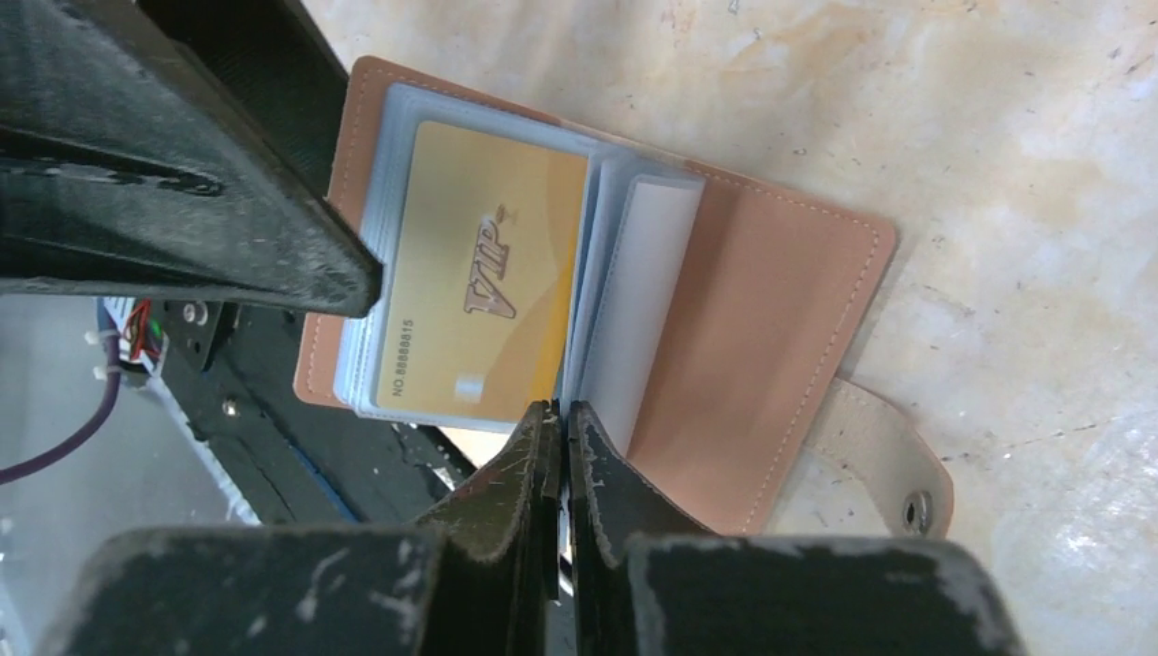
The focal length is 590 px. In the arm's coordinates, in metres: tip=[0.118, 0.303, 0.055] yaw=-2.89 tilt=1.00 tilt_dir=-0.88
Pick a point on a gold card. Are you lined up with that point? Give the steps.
Gold card: at (492, 215)
Spot straight below the gripper: (637, 397)
Error right in the picture ≈ -0.025 m
Error up in the picture ≈ 0.053 m
Picture right, in the arm's axes = (cos(yaw), sin(yaw)) = (cos(-2.89), sin(-2.89)) = (-0.969, -0.249)
Picture up, in the arm's axes = (-sin(yaw), cos(yaw)) = (0.249, -0.969)
Move = error right × picture right + error up × picture up = -0.025 × (-0.969, -0.249) + 0.053 × (0.249, -0.969) = (0.037, -0.045) m
Goal = tip + move = (0.118, 0.303) + (0.037, -0.045) = (0.155, 0.258) m
Length of the move = √(0.037² + (-0.045)²) = 0.058 m
Lined up (within 0.02 m)? 0.058 ≥ 0.02, so no
